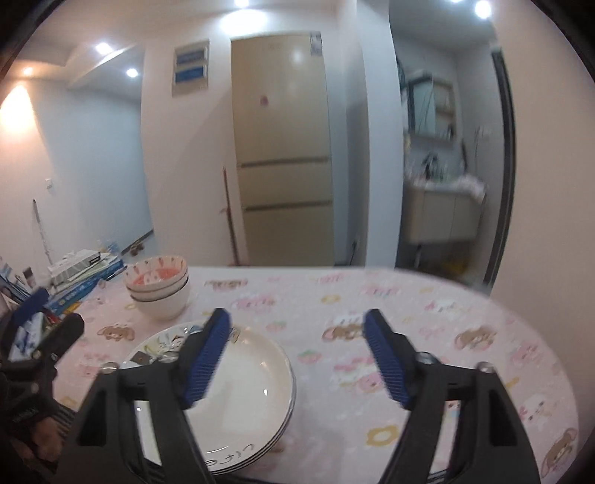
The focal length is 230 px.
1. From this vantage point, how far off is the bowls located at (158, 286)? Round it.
~30 cm
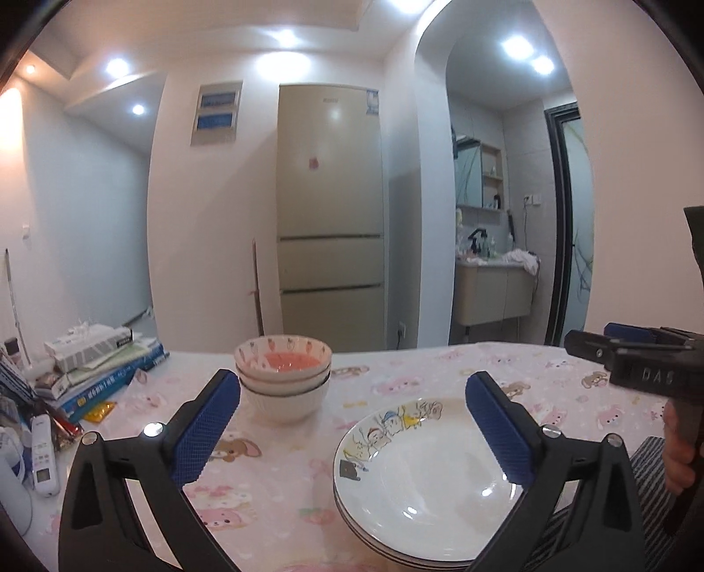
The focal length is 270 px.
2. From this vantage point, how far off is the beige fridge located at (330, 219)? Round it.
~122 cm
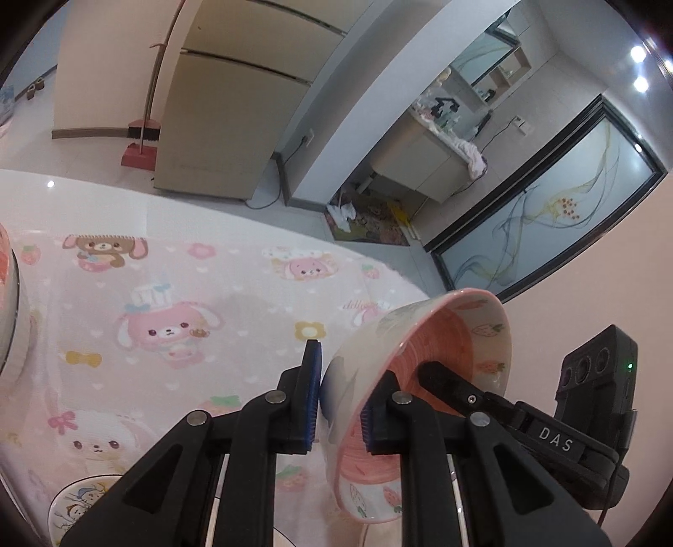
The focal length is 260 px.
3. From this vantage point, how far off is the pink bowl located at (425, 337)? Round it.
~15 cm
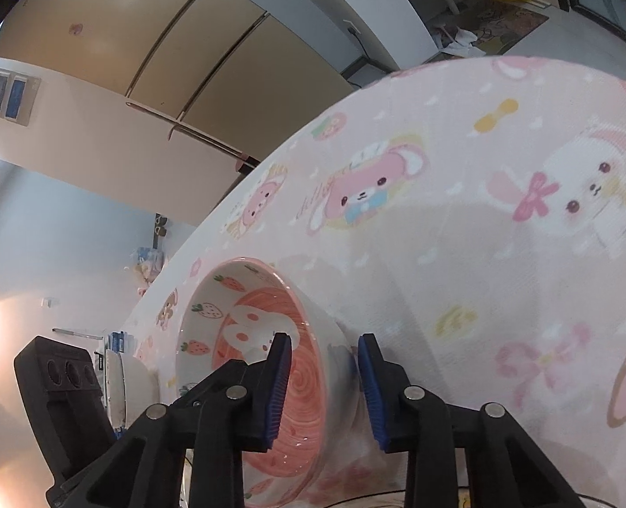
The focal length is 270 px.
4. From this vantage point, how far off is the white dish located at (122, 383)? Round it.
~26 cm
